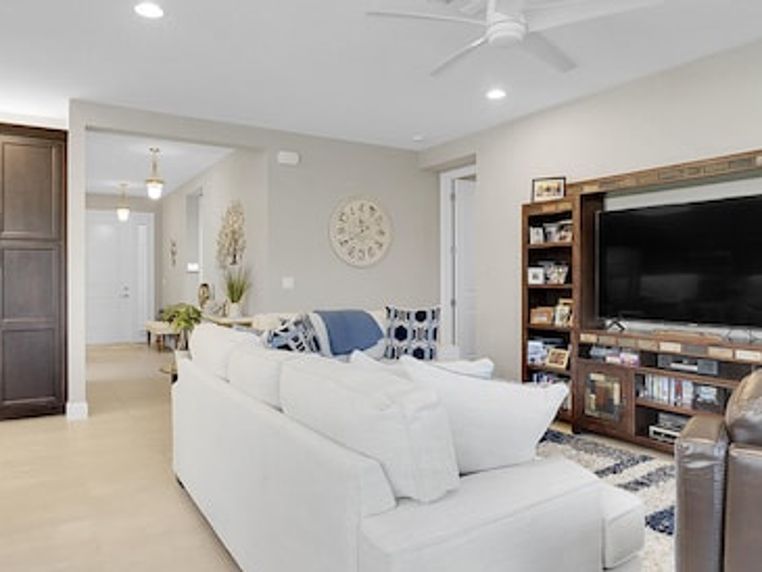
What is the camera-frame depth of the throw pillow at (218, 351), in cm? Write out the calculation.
Opposite edges: (188, 353), (260, 341)
True size across the view: about 37.3 cm
Size in pixels = sqrt((260 - 188)^2 + (353 - 341)^2) = 73 px
Focal length: about 560 px
Depth = focal length * true size / size in pixels = 560 * 37.3 / 73 = 286.1 cm
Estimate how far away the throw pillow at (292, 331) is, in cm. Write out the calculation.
Opposite edges: (263, 335), (318, 338)
True size across the view: about 35.4 cm
Size in pixels = sqrt((318 - 263)^2 + (338 - 335)^2) = 55 px
Depth = focal length * true size / size in pixels = 560 * 35.4 / 55 = 360.4 cm
